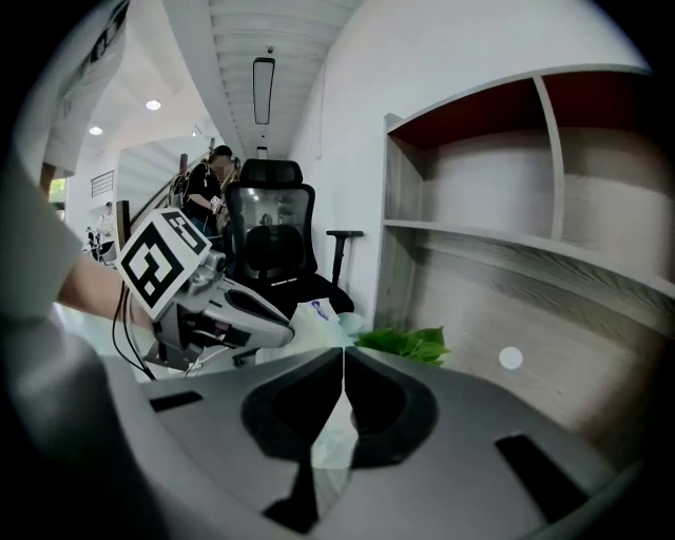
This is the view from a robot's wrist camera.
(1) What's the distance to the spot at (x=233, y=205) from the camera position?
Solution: 28.8 inches
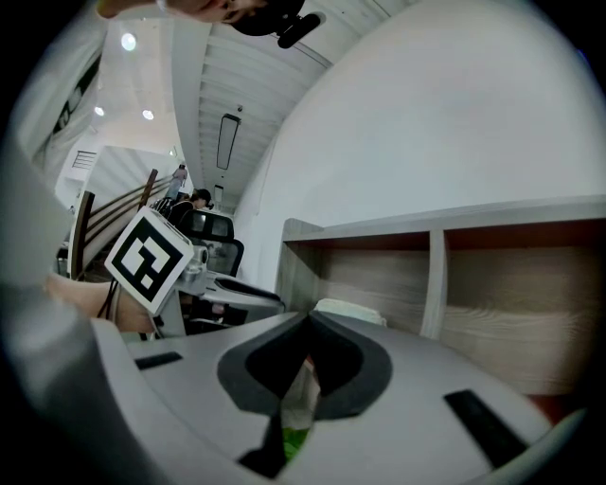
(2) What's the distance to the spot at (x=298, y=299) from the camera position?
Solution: 14.4 inches
